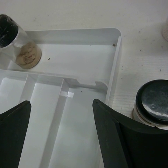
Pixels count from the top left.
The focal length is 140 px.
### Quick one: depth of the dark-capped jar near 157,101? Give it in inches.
4.6 inches.

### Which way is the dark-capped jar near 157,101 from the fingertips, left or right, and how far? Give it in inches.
3.3 inches right.

